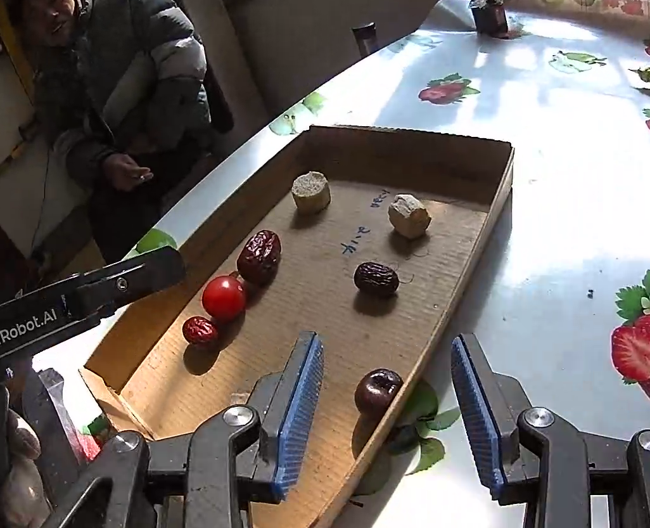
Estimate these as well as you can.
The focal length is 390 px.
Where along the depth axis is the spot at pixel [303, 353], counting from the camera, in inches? 4 inches.
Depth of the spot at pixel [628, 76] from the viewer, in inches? 13 inches.
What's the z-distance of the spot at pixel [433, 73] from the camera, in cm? 46 centimetres.
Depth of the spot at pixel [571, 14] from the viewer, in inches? 18 inches.
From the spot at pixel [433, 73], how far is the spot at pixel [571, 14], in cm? 31 centimetres.
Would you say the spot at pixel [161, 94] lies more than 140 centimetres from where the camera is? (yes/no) No.
